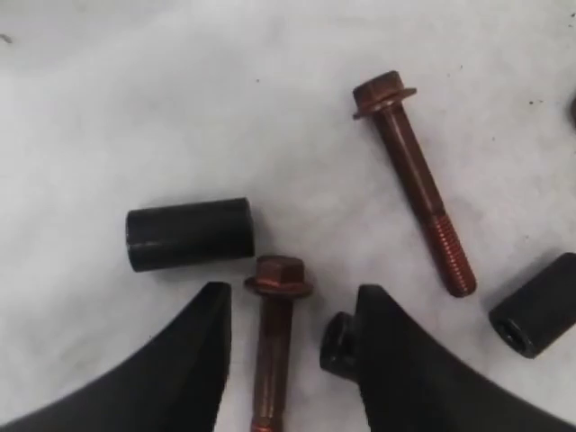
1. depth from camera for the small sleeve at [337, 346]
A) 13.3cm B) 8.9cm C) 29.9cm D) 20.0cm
A
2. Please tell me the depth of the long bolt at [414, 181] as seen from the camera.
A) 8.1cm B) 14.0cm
B
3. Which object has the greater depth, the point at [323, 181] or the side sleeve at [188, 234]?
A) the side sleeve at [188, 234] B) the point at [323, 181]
B
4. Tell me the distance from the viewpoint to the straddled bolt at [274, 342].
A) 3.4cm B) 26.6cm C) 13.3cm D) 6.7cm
C
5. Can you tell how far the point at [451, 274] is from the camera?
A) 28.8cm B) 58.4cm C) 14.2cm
C
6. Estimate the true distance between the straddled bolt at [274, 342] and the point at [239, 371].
1.7cm
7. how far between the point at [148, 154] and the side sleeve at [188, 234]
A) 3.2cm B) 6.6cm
A
